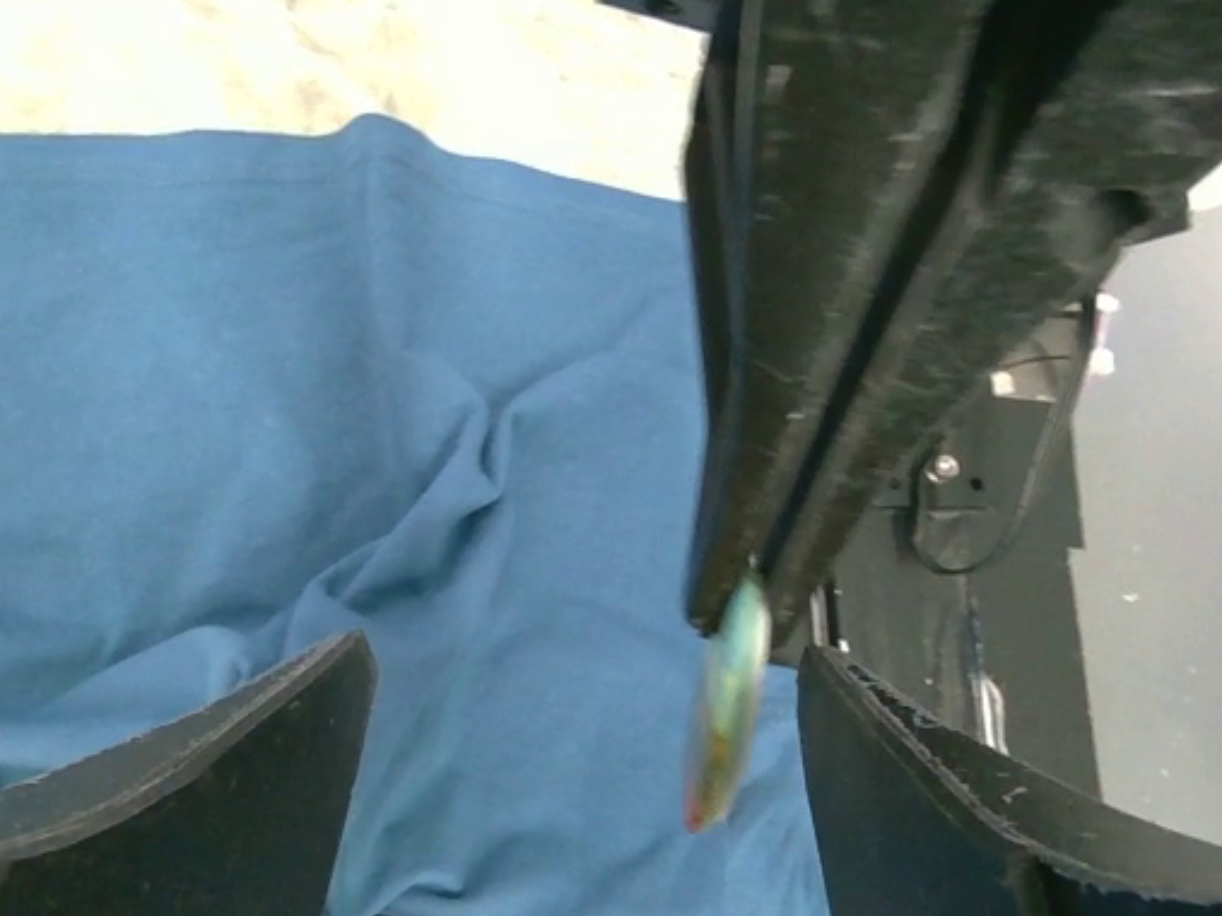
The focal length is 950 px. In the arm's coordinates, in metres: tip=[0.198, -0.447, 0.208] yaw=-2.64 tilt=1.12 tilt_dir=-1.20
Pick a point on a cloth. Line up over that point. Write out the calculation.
Cloth: pixel (213, 401)
Going straight down, the gripper lands at: (469, 712)
Gap right in the image ≈ -0.089 m
Gap up in the image ≈ 0.102 m
Image right, in the arm's axes = (cos(yaw), sin(yaw)) = (cos(-2.64), sin(-2.64)) = (-0.877, -0.481)
Image up, in the arm's axes = (-sin(yaw), cos(yaw)) = (0.481, -0.877)
Move = gap right · image right + gap up · image up = -0.089 · (-0.877, -0.481) + 0.102 · (0.481, -0.877) = (0.127, -0.047) m
Target = tip + move = (0.198, -0.447) + (0.127, -0.047) = (0.325, -0.494) m
Length of the move = √(0.127² + (-0.047)²) = 0.135 m
Lined up to begin with (within 0.02 m)? 0.135 ≥ 0.02, so no
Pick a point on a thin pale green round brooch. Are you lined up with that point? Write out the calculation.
Thin pale green round brooch: pixel (743, 642)
Going straight down, the gripper lands at: (469, 712)
Gap right in the image ≈ 0.017 m
Gap up in the image ≈ 0.001 m
Image right, in the arm's axes = (cos(yaw), sin(yaw)) = (cos(-2.64), sin(-2.64)) = (-0.877, -0.481)
Image up, in the arm's axes = (-sin(yaw), cos(yaw)) = (0.481, -0.877)
Move = gap right · image right + gap up · image up = 0.017 · (-0.877, -0.481) + 0.001 · (0.481, -0.877) = (-0.014, -0.009) m
Target = tip + move = (0.198, -0.447) + (-0.014, -0.009) = (0.184, -0.456) m
Length of the move = √((-0.014)² + (-0.009)²) = 0.017 m
Lined up (within 0.02 m)? 0.017 < 0.02, so yes
